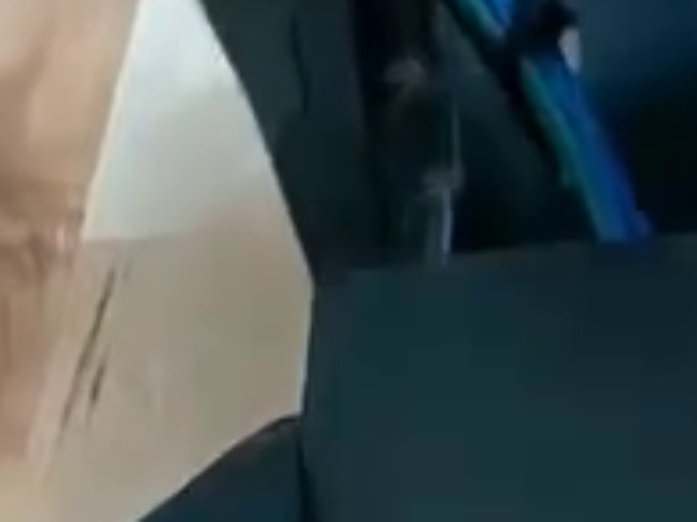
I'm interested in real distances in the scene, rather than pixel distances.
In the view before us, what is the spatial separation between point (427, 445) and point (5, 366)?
90 mm

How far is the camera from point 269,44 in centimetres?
12.3

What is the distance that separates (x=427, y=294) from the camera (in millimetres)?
102

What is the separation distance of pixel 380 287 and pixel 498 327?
1.2 cm

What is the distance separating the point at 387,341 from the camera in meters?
0.101

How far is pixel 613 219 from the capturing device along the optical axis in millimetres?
121

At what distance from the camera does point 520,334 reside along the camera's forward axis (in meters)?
0.098

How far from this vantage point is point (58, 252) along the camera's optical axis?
177 mm

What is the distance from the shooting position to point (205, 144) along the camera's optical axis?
0.596ft

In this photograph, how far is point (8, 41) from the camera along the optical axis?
207 mm

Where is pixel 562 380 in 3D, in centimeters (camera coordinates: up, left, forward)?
(-1.0, -1.8, 9.4)

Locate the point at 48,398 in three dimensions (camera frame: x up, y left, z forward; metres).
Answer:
(-0.018, 0.039, 0.163)

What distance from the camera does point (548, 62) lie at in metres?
0.128

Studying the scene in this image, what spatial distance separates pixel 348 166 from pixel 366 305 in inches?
1.19

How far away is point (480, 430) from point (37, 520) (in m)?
0.079

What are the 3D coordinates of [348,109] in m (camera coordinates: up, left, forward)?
(0.016, 0.000, 0.126)
